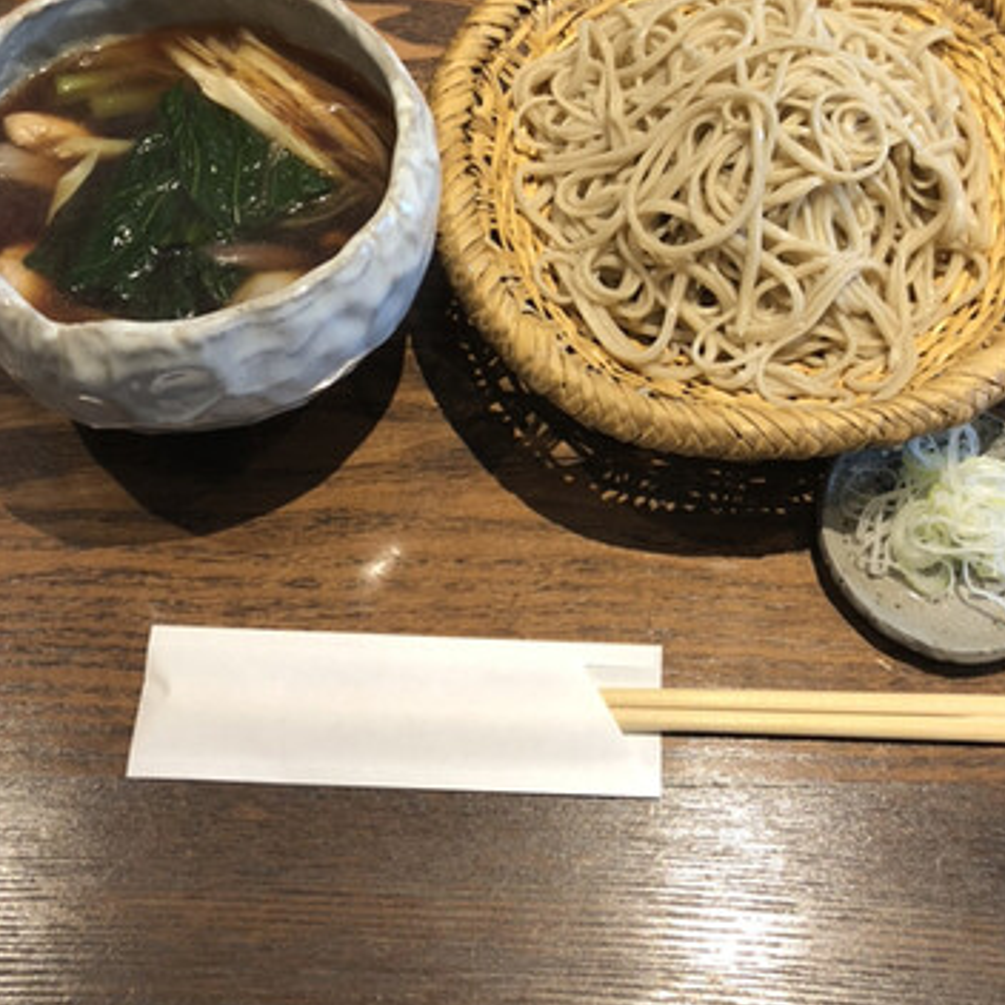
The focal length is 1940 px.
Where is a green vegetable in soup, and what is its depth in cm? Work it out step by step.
Pixel: (172, 212)
Opposite edges: (58, 286), (278, 144)
Apparent size = √((278 − 58)² + (286 − 144)²) = 262 px
True size ≈ 9.1 cm
Depth = focal length × true size ÷ apparent size = 1940 × 9.1 ÷ 262 = 67.4 cm
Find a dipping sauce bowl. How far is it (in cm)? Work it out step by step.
Pixel: (206, 344)
Opposite edges: (7, 18), (332, 378)
Apparent size = √((332 − 7)² + (378 − 18)²) = 485 px
True size ≈ 16.0 cm
Depth = focal length × true size ÷ apparent size = 1940 × 16.0 ÷ 485 = 64.0 cm
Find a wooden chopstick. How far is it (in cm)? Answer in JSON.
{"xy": [860, 712], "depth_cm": 65.6}
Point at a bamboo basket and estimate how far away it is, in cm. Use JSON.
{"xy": [980, 58], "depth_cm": 79.4}
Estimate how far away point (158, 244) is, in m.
0.66
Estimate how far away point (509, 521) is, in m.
0.71
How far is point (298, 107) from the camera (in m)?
0.70
